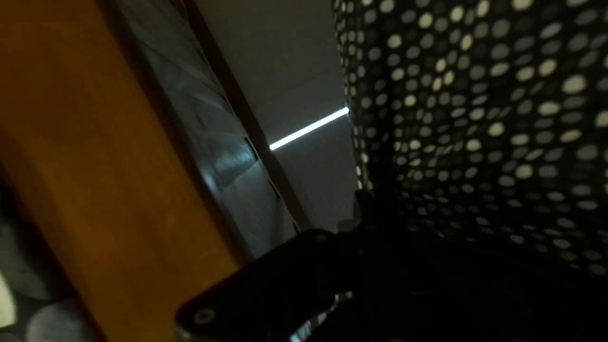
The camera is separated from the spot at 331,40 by 1241mm.
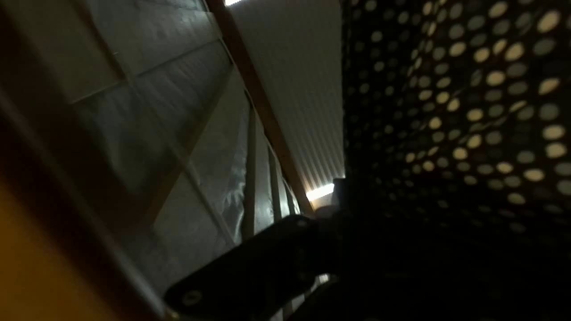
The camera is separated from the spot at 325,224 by 127mm.
